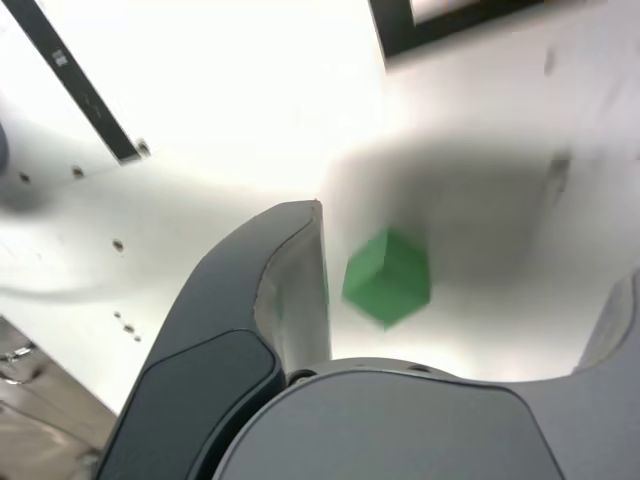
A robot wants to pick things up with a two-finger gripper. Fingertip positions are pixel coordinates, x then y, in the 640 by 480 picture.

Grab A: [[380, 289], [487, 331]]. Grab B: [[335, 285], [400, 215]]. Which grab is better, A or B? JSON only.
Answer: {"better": "B", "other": "finger_hits_object"}

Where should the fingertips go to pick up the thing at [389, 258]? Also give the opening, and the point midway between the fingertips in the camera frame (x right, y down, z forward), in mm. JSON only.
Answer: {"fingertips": [[341, 276], [434, 259]], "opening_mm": 66, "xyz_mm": [47, 19, 266]}

